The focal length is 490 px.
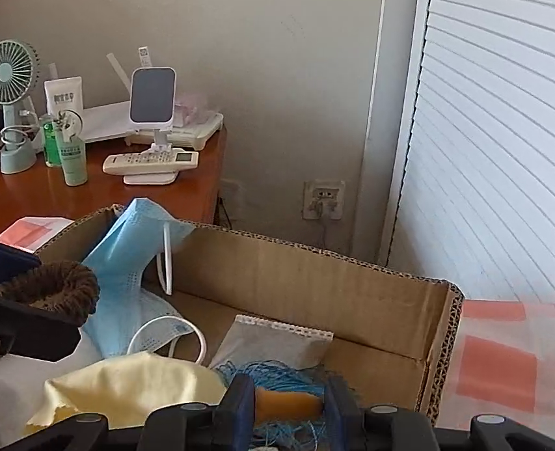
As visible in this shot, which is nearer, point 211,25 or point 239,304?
point 239,304

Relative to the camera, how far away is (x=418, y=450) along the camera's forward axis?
8.0cm

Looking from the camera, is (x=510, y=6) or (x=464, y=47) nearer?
(x=510, y=6)

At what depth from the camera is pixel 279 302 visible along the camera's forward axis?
0.312 metres

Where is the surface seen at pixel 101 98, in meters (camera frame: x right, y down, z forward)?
(-0.329, -0.242, 0.850)

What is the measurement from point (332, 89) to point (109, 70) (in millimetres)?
409

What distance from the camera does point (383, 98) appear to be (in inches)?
33.76

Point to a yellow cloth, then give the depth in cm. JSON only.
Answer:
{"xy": [131, 388], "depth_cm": 22.6}

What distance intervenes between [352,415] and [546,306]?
333 millimetres

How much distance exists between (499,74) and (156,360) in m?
0.488

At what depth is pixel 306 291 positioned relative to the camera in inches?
11.85

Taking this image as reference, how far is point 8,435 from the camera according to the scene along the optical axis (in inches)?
8.12

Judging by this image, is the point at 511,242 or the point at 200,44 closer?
the point at 511,242

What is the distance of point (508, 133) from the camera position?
0.491 metres

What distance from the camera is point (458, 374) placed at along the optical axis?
28.8cm

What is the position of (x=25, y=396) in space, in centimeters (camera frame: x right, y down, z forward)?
(-13.6, 8.8, 22.3)

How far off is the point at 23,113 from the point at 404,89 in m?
0.649

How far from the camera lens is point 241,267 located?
1.023 ft
